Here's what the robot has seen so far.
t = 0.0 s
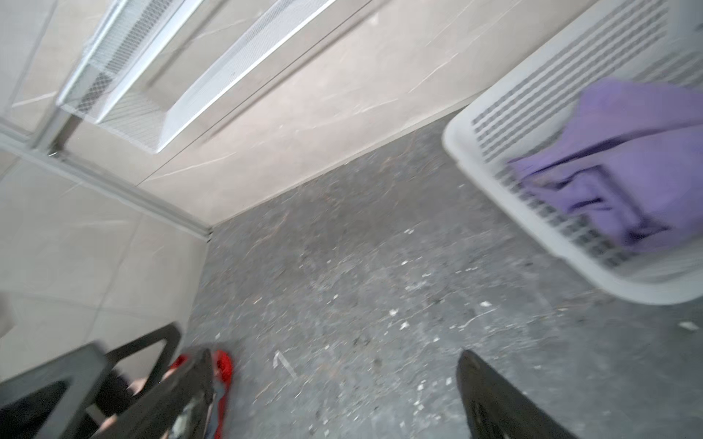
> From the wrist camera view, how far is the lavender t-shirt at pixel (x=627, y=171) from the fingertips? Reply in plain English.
Straight-line range from the fingertips to the lavender t-shirt at pixel (x=627, y=171): 33.8 cm.
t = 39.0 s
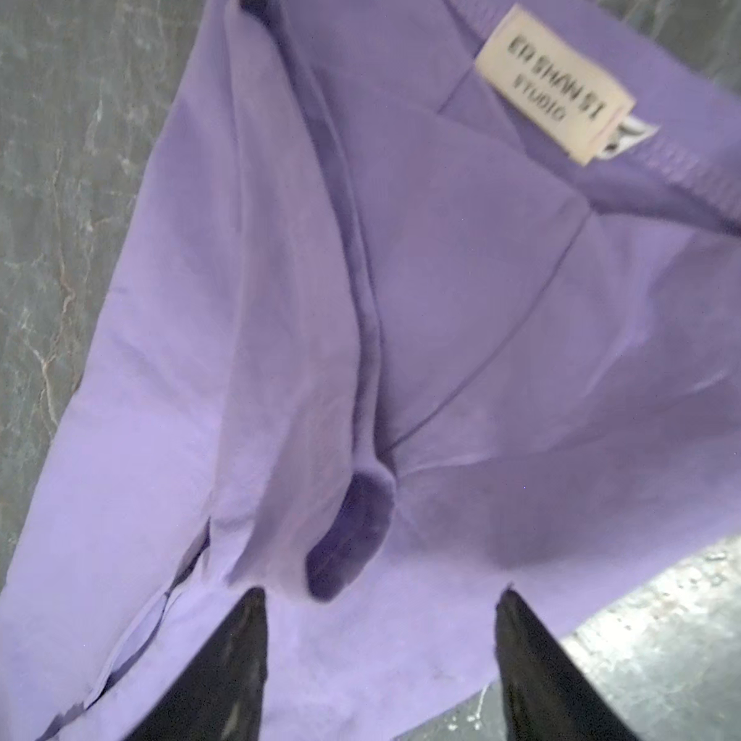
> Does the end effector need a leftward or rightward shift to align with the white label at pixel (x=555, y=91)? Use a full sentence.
The side of the gripper that the white label at pixel (x=555, y=91) is on is the right.
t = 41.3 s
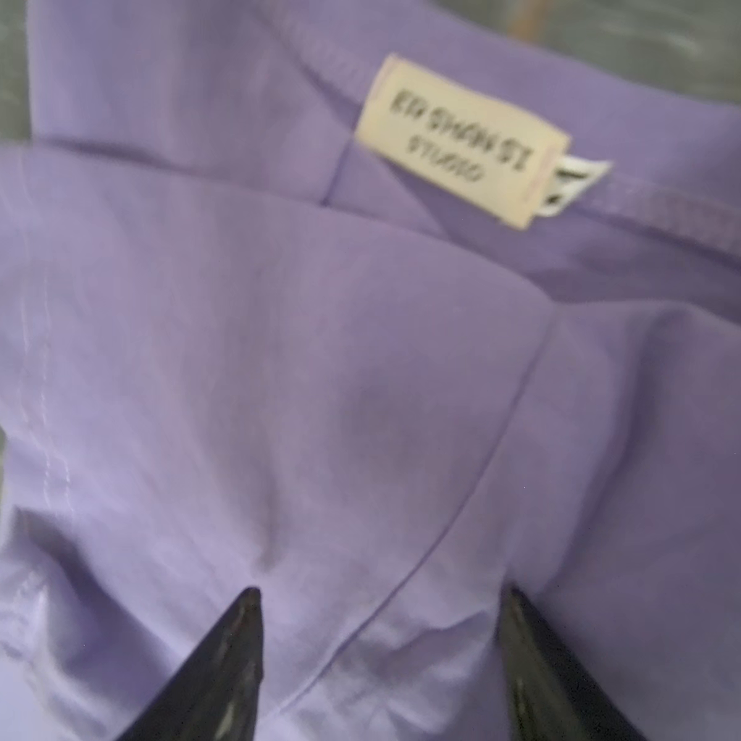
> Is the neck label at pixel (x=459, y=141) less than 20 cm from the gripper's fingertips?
yes
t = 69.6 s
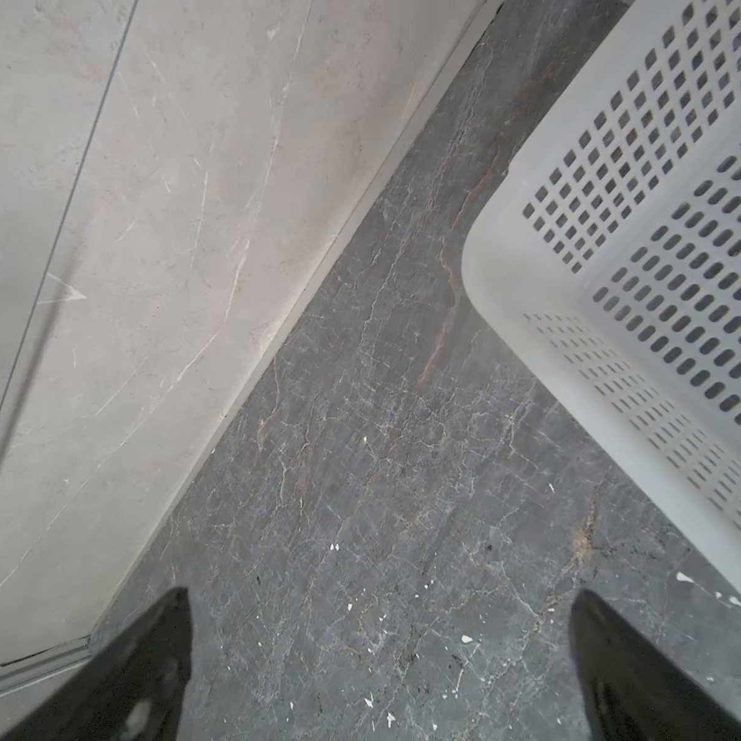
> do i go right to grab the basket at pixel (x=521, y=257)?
yes
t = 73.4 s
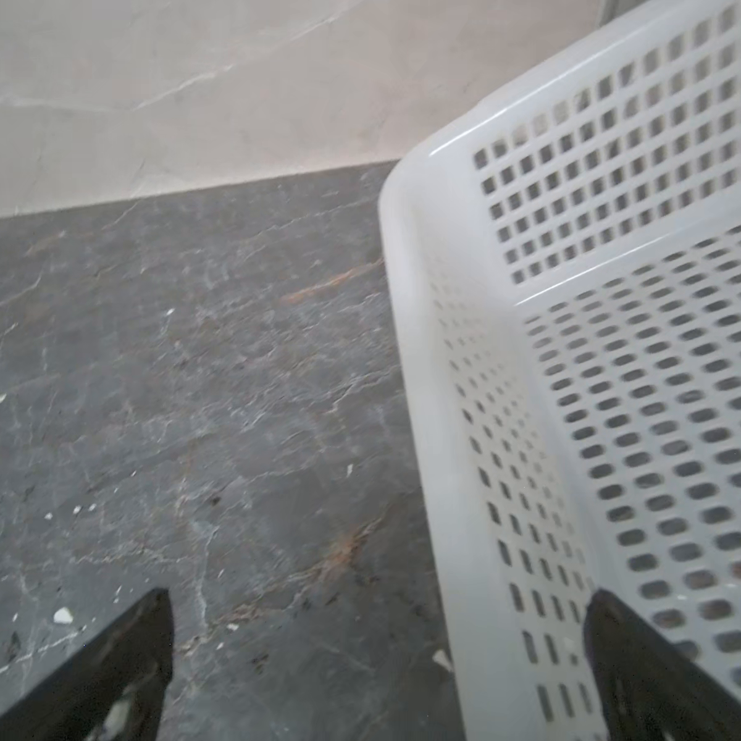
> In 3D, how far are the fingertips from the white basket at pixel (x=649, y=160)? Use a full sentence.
The white basket at pixel (x=649, y=160) lies roughly 23.9 cm from the fingertips.
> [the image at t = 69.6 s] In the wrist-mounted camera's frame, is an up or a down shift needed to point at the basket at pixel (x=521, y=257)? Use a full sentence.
From the wrist cam's viewpoint, getting the tool on the basket at pixel (x=521, y=257) means going up.
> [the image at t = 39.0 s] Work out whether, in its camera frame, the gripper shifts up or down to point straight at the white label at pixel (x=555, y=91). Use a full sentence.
Seen from the hand camera, aiming at the white label at pixel (x=555, y=91) calls for a shift up.
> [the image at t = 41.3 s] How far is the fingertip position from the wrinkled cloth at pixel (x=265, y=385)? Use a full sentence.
The gap from the gripper tips to the wrinkled cloth at pixel (x=265, y=385) is around 5.5 cm.
